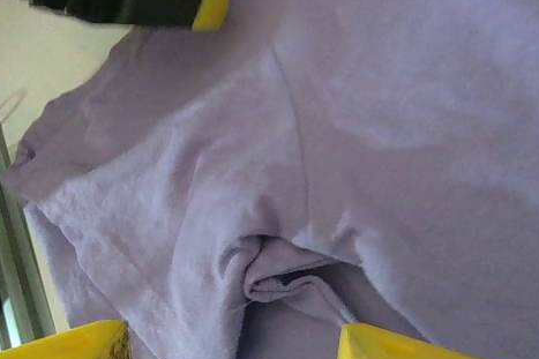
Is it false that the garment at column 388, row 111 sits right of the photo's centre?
no

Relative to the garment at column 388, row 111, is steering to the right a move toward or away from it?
toward

